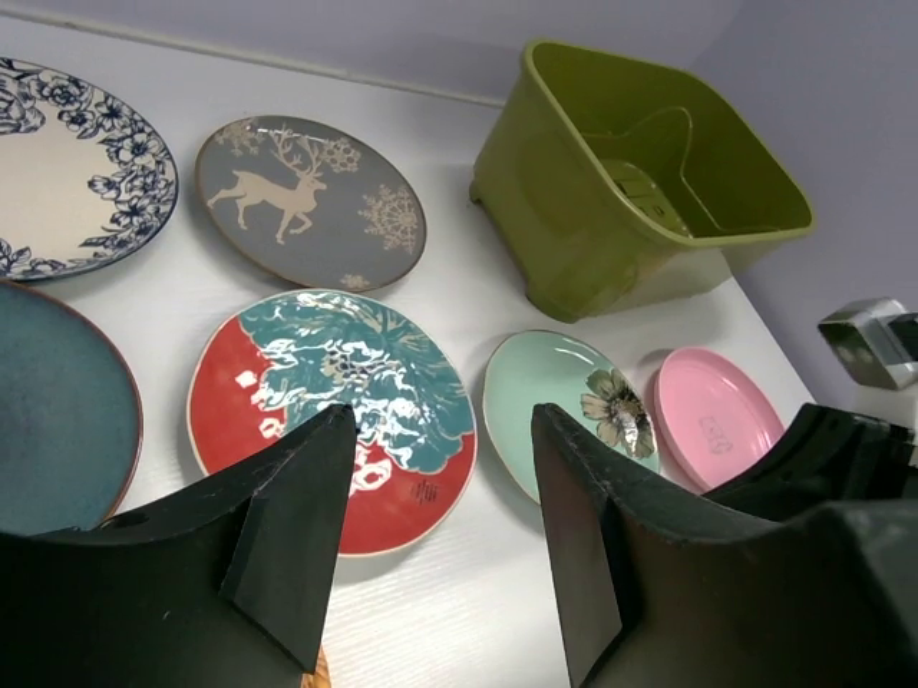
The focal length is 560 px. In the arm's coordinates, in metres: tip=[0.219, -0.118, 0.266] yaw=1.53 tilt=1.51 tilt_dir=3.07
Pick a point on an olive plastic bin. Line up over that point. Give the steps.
Olive plastic bin: pixel (594, 197)
Spot straight below the gripper: (268, 596)
Error right in the image ≈ 0.194 m
Error up in the image ≈ 0.319 m
Image right, in the arm's axes = (cos(yaw), sin(yaw)) = (cos(1.53), sin(1.53)) = (0.041, 0.999)
Image up, in the arm's axes = (-sin(yaw), cos(yaw)) = (-0.999, 0.041)
Move = error right * image right + error up * image up = 0.194 * (0.041, 0.999) + 0.319 * (-0.999, 0.041) = (-0.311, 0.207) m
Goal = tip + move = (0.219, -0.118) + (-0.311, 0.207) = (-0.092, 0.089) m
Length of the move = sqrt((-0.311)^2 + 0.207^2) = 0.374 m
Lined up to begin with (within 0.02 m)? 0.374 >= 0.02, so no
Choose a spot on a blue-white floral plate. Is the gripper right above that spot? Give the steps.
Blue-white floral plate: pixel (88, 171)
Spot straight below the gripper: (268, 596)
Error right in the image ≈ -0.193 m
Error up in the image ≈ 0.293 m
Image right, in the arm's axes = (cos(yaw), sin(yaw)) = (cos(1.53), sin(1.53)) = (0.041, 0.999)
Image up, in the arm's axes = (-sin(yaw), cos(yaw)) = (-0.999, 0.041)
Move = error right * image right + error up * image up = -0.193 * (0.041, 0.999) + 0.293 * (-0.999, 0.041) = (-0.301, -0.181) m
Goal = tip + move = (0.219, -0.118) + (-0.301, -0.181) = (-0.082, -0.299) m
Length of the move = sqrt((-0.301)^2 + (-0.181)^2) = 0.351 m
Lined up (within 0.02 m)? 0.351 >= 0.02, so no
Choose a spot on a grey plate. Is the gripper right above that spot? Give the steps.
Grey plate: pixel (297, 192)
Spot straight below the gripper: (268, 596)
Error right in the image ≈ -0.039 m (measured parallel to the ground, though from here the point appears right of the landing spot)
Error up in the image ≈ 0.349 m
Image right, in the arm's axes = (cos(yaw), sin(yaw)) = (cos(1.53), sin(1.53)) = (0.041, 0.999)
Image up, in the arm's axes = (-sin(yaw), cos(yaw)) = (-0.999, 0.041)
Move = error right * image right + error up * image up = -0.039 * (0.041, 0.999) + 0.349 * (-0.999, 0.041) = (-0.350, -0.025) m
Goal = tip + move = (0.219, -0.118) + (-0.350, -0.025) = (-0.131, -0.143) m
Length of the move = sqrt((-0.350)^2 + (-0.025)^2) = 0.351 m
Lined up (within 0.02 m)? 0.351 >= 0.02, so no
